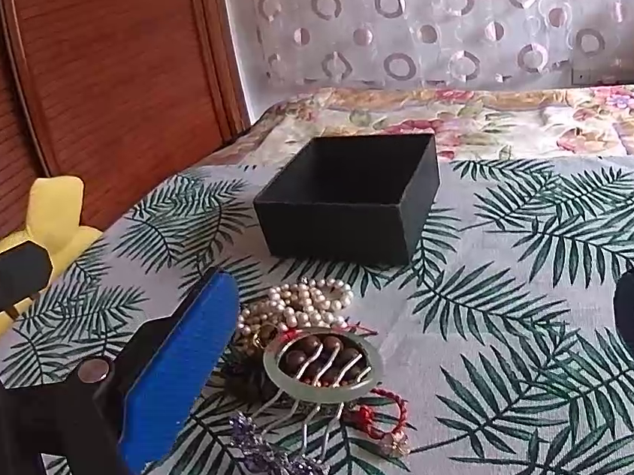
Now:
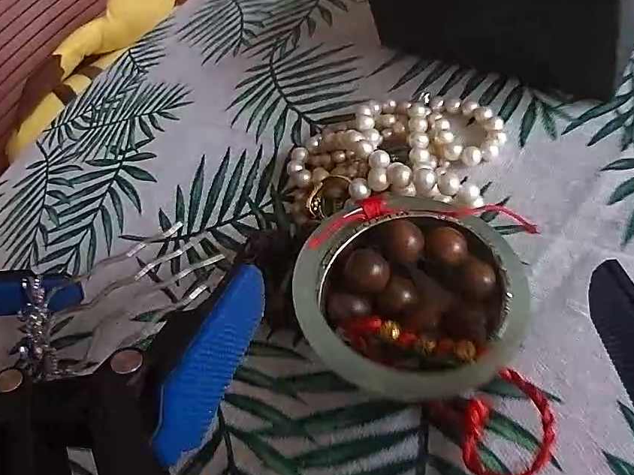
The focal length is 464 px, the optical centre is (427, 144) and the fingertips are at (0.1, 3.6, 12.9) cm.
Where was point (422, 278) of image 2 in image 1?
[325, 357]
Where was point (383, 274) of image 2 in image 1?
[306, 359]
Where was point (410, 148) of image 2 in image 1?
[302, 306]
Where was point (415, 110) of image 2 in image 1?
[301, 287]
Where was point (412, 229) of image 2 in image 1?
[314, 339]
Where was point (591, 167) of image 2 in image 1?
[401, 299]
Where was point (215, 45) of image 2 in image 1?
[151, 260]
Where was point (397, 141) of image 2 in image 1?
[294, 304]
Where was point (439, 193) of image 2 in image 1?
[324, 324]
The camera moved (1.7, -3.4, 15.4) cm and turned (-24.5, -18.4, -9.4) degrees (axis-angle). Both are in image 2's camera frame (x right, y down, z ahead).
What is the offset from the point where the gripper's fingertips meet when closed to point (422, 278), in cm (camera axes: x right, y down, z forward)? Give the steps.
Match in image 1: (325, 357)
Lens distortion: too large to triangulate
Depth ≈ 13.3 cm
Right of the camera ≈ -0.1 cm
Down from the camera ≈ 4.0 cm
Offset = (right, down, depth) - fingertips = (-0.1, 4.0, 13.3) - (0.1, 3.6, 12.9) = (-0.2, 0.4, 0.4) cm
Would closing now pinch that exact spot? yes
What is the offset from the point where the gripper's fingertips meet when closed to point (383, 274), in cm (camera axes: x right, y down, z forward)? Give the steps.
Match in image 1: (306, 359)
Lens distortion: too large to triangulate
Depth ≈ 13.1 cm
Right of the camera = (x - centre x) * depth / focal length = (383 - 427) * 13.1 / 464 = -1.2 cm
Down from the camera = (y - centre y) * depth / focal length = (274 - 144) * 13.1 / 464 = 3.7 cm
Offset = (right, down, depth) - fingertips = (-1.2, 3.7, 13.1) - (0.1, 3.6, 12.9) = (-1.3, 0.1, 0.2) cm
Would closing now pinch that exact spot? yes
